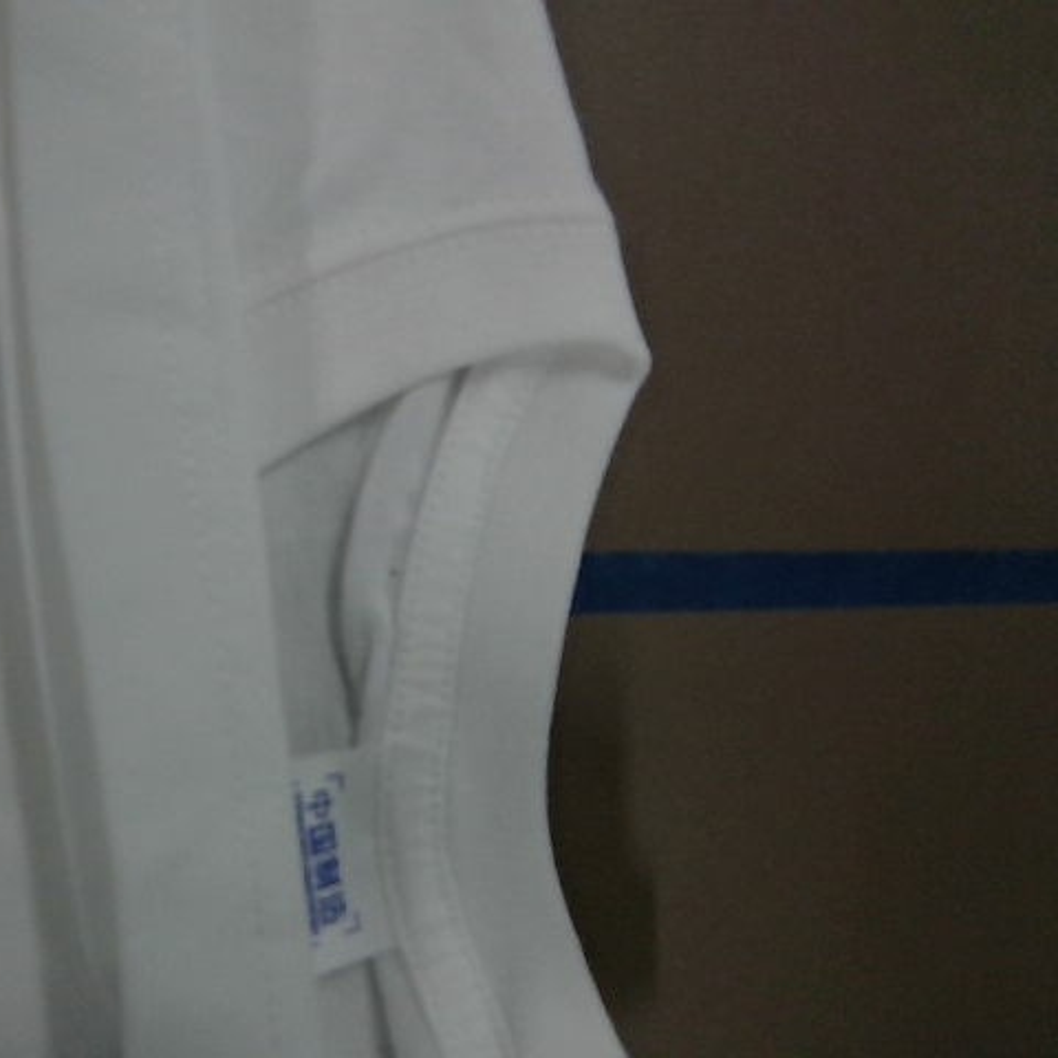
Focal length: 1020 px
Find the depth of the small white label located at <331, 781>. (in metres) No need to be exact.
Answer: 0.14
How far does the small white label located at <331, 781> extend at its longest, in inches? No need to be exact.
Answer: 1
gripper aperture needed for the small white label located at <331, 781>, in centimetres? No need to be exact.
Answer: 1
